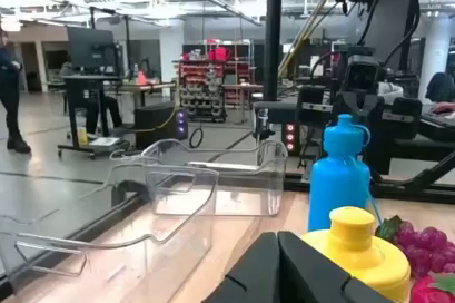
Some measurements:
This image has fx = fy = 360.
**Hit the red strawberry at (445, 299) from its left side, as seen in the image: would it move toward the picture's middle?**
No

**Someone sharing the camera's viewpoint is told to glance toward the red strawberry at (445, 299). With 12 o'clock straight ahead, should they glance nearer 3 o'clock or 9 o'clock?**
3 o'clock

